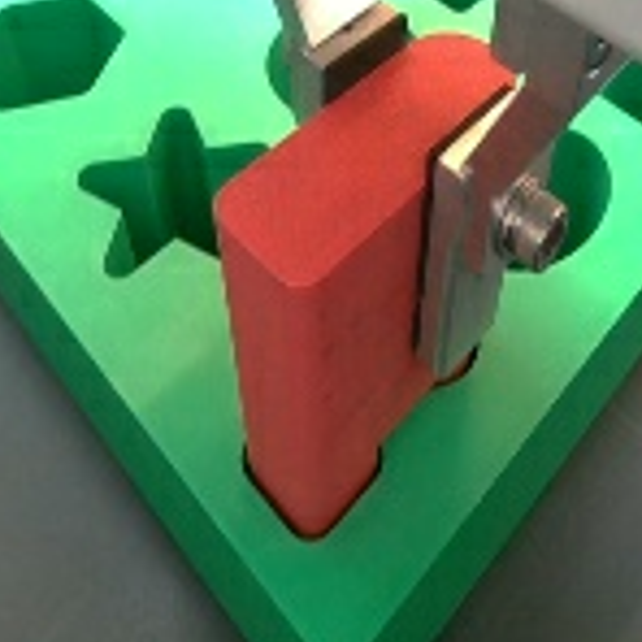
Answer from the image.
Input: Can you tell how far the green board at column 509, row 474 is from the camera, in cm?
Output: 16.2
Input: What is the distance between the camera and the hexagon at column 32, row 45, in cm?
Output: 27.2
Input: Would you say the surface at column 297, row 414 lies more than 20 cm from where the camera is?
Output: no
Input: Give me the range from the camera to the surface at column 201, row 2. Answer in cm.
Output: 25.8
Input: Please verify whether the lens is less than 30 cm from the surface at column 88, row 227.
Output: yes
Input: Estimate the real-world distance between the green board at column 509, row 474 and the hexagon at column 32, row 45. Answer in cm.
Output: 21.8
